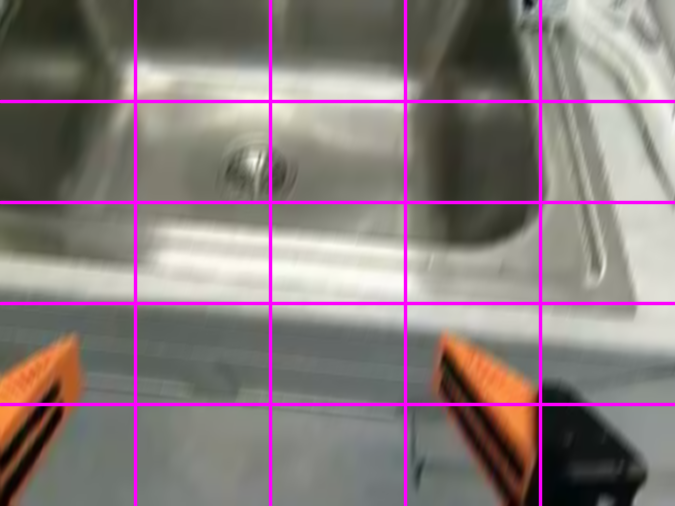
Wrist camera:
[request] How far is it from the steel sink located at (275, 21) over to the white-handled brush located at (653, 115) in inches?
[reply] Approx. 17.8 inches
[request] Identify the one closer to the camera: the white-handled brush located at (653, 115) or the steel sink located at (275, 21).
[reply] The white-handled brush
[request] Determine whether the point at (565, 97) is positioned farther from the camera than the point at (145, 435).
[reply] No
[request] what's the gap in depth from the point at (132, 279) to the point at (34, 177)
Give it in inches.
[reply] Approx. 4.8 inches
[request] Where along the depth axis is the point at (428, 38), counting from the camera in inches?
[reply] Approx. 24.9 inches
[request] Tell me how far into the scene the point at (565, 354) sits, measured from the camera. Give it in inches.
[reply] Approx. 15.3 inches
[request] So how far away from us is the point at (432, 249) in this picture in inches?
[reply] Approx. 14.6 inches
